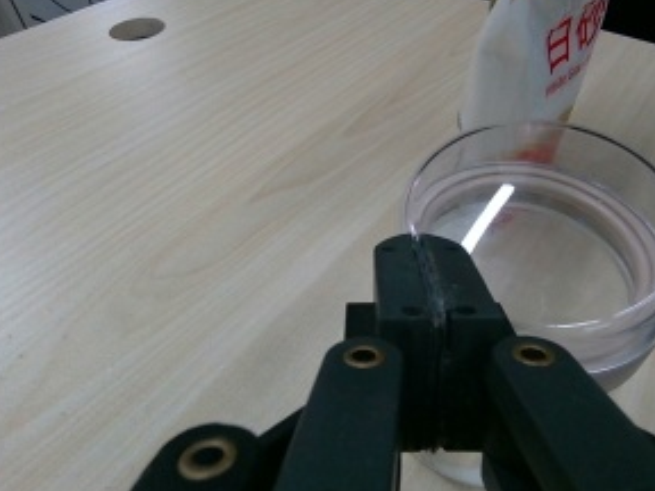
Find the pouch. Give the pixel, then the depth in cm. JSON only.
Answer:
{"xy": [544, 37], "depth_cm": 17.9}

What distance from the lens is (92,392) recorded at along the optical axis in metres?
0.212

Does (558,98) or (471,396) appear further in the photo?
(558,98)

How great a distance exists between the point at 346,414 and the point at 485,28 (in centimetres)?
17.1

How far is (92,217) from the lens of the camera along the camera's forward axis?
28.1 centimetres

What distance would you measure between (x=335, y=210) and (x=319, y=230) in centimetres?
1.8

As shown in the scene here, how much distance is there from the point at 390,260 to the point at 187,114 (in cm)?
28.2

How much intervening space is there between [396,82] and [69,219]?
0.796ft

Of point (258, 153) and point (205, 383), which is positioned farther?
point (258, 153)

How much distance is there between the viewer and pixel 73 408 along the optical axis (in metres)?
0.208

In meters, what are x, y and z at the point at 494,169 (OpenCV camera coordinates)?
(0.054, -0.025, 0.156)

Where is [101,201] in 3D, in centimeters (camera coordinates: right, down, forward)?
(-12.6, -2.5, 29.0)

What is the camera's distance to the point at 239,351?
0.729ft

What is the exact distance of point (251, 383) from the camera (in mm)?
212

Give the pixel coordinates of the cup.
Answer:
(565,246)

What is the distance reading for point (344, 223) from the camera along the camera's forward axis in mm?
273

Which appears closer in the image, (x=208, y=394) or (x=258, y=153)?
(x=208, y=394)

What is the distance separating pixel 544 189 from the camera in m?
0.157

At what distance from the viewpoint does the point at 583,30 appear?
195 millimetres
